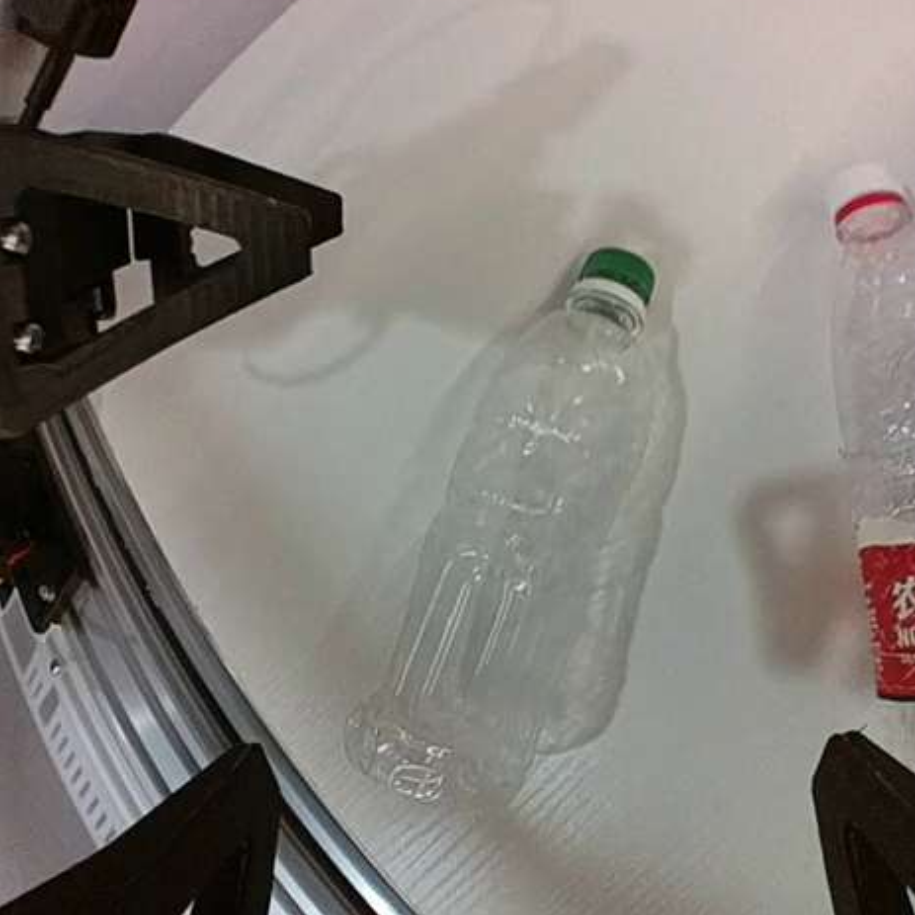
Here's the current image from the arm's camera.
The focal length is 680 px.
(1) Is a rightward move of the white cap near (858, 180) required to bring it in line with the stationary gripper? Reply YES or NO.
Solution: NO.
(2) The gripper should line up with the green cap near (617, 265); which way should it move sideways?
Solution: Right.
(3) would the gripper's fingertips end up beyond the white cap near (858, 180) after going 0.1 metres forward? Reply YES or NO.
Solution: NO.
